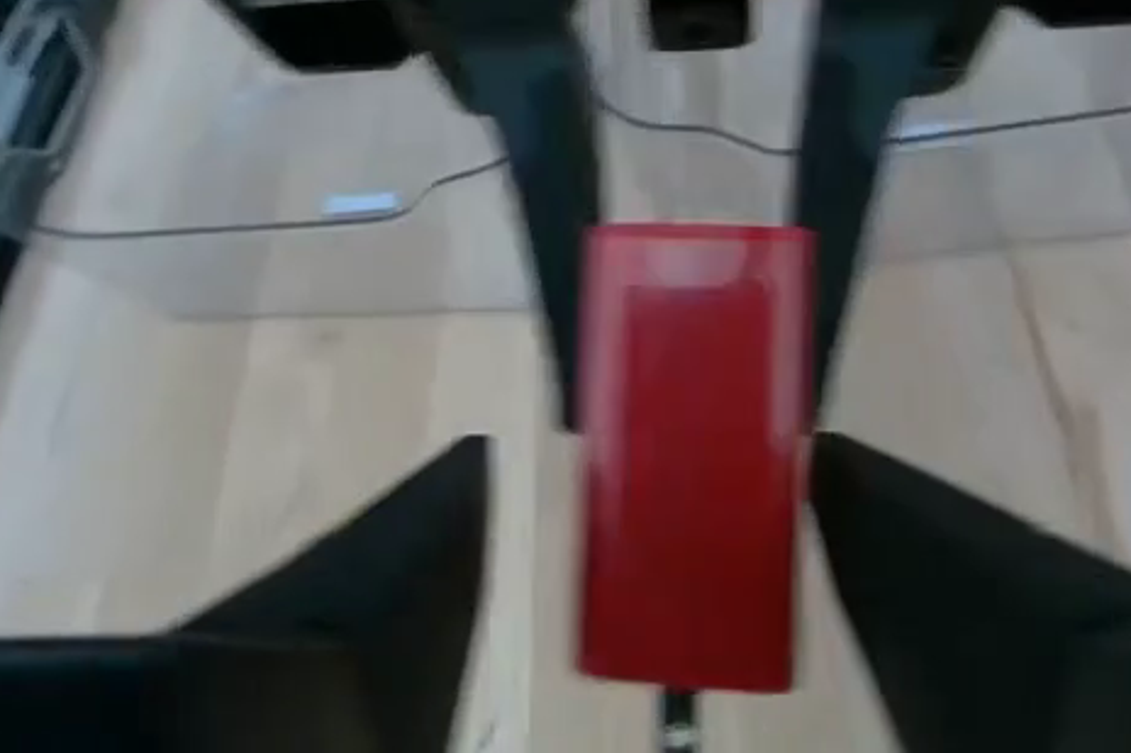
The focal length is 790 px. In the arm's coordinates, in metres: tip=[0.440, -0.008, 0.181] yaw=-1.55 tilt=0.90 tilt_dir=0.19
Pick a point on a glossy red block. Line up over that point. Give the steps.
Glossy red block: at (695, 327)
Spot straight below the gripper: (647, 459)
Error right in the image ~ 0.009 m
Error up in the image ~ 0.012 m
Image right, in the arm's axes = (cos(yaw), sin(yaw)) = (cos(-1.55), sin(-1.55)) = (0.021, -1.000)
Image up, in the arm's axes = (-sin(yaw), cos(yaw)) = (1.000, 0.021)
Move = error right * image right + error up * image up = 0.009 * (0.021, -1.000) + 0.012 * (1.000, 0.021) = (0.012, -0.009) m
Target = tip + move = (0.440, -0.008) + (0.012, -0.009) = (0.452, -0.017) m
Length of the move = sqrt(0.012**2 + (-0.009)**2) = 0.015 m
Already lined up (within 0.02 m)? 0.015 < 0.02, so yes
